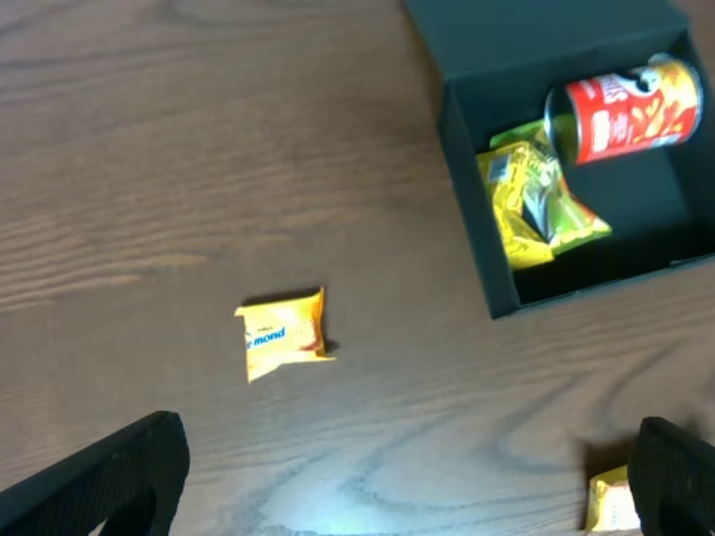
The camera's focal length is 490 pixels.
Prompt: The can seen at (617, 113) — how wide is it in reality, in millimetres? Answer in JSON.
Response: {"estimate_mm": 62}

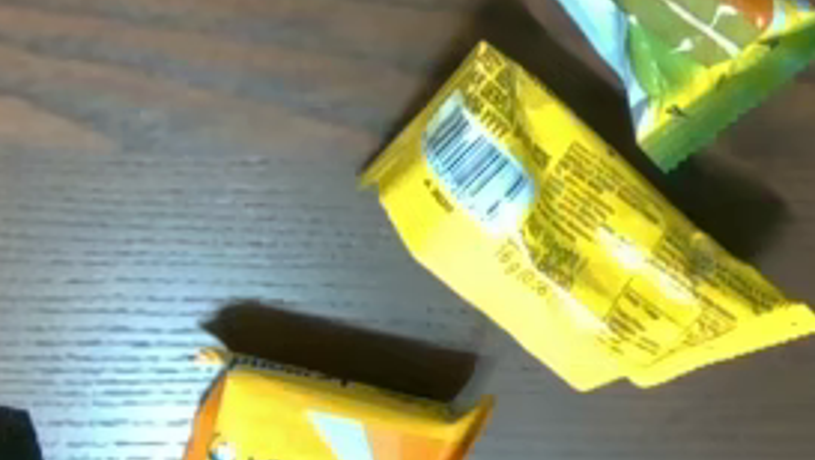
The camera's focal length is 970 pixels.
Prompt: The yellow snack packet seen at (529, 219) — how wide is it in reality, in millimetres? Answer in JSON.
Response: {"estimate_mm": 48}

